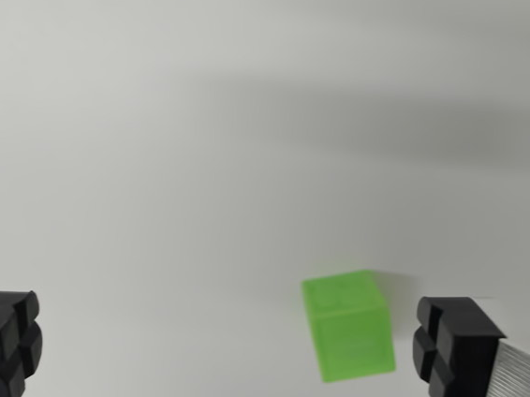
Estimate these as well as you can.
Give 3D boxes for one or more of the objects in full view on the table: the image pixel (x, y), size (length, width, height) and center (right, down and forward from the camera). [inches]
- green cube: [348, 316], [2.1, 2.0, 2.3], [2.3, 3.5, 14.0] in

